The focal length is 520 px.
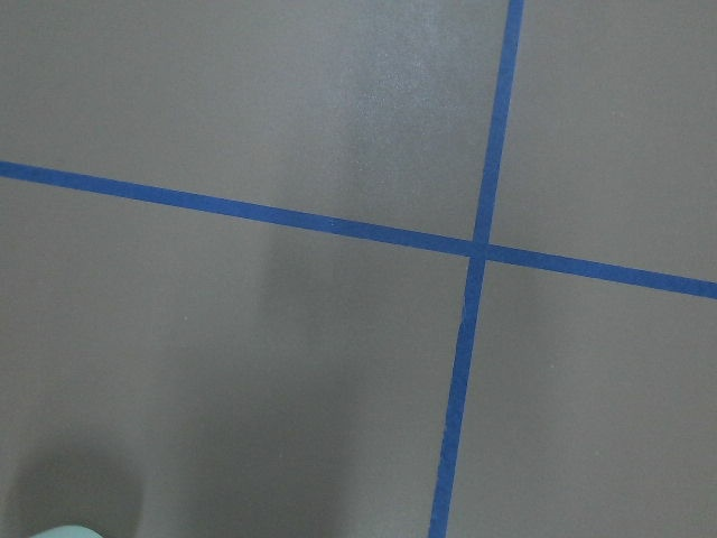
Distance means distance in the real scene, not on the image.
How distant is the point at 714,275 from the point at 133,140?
0.374 m

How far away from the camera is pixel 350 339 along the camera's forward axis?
31.3 cm

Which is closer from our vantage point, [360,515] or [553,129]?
[360,515]

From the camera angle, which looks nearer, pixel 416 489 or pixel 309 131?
pixel 416 489

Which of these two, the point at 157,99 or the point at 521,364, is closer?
the point at 521,364

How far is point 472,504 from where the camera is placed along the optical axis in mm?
301

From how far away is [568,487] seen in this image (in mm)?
302

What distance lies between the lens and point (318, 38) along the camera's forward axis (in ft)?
1.114

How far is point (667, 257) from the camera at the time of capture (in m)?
0.320

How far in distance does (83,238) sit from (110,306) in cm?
4.7

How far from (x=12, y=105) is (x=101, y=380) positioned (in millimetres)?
187

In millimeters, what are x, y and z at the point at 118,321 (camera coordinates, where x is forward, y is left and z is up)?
(314, 146, -33)

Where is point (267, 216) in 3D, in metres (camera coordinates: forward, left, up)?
(0.324, 0.057, 0.031)

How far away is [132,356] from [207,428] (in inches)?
2.47

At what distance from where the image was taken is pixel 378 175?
12.89 inches

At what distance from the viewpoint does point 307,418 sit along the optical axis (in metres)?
0.307

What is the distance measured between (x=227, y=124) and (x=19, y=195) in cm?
13.8

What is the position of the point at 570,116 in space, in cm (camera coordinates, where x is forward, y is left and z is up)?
(33.3, -13.7, 9.7)

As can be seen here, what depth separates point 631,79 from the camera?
33.6cm

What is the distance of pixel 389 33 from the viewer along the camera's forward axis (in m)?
0.340

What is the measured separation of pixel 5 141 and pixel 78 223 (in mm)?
75
